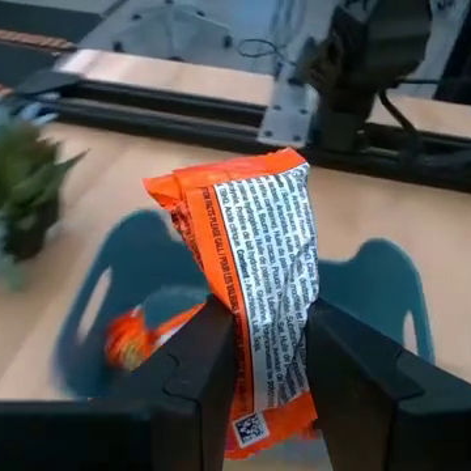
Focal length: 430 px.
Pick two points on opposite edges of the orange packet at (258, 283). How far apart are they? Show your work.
Actual size ≈ 6.9 cm
Endpoints: (222, 163), (303, 432)
Size in the image = √((303 − 222)² + (432 − 163)²) = 281 px
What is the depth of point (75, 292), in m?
0.345
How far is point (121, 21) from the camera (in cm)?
247.4
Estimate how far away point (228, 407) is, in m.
0.082
